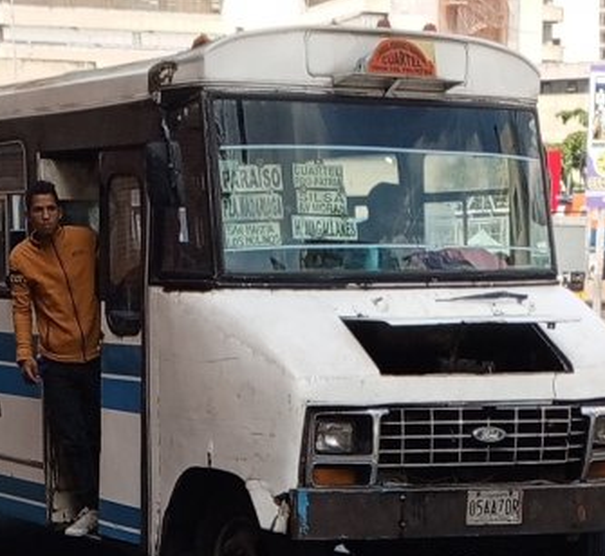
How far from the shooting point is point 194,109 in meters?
6.85

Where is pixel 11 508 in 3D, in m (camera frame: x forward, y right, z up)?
(8.20, -1.54, -1.22)

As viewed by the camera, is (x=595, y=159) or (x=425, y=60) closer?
(x=425, y=60)

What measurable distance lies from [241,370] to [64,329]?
1.34 m

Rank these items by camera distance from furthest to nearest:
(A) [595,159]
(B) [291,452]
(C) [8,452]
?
(A) [595,159]
(C) [8,452]
(B) [291,452]

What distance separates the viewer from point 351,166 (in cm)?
701

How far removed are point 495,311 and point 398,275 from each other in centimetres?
47

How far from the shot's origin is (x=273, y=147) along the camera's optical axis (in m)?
6.89

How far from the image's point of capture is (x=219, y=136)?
6821 millimetres

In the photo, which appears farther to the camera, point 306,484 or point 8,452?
point 8,452

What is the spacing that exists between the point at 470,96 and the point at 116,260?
1842mm

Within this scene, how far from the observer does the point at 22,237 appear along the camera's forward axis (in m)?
7.99

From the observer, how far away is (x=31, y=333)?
7.68 meters

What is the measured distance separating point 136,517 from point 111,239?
1320 mm

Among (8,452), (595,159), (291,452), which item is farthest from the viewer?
(595,159)

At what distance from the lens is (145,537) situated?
7.10 metres

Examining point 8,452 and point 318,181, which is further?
point 8,452

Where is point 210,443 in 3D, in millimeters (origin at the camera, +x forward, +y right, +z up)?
(6686, -396, -710)

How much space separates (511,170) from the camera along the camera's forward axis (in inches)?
294

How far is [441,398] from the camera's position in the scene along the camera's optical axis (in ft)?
21.0

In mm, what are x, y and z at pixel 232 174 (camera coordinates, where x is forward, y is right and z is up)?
(6811, -307, 452)

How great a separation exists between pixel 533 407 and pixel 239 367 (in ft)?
4.07

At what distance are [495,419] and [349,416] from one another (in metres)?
0.65
